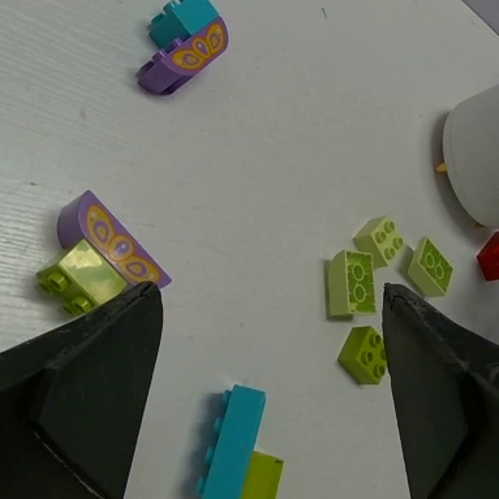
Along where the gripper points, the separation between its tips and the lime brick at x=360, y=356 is 9.0 cm.
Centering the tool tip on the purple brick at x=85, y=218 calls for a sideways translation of 9.4 cm to the left.
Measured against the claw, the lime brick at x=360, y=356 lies right.
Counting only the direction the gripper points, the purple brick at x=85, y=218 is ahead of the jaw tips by 8.2 cm.
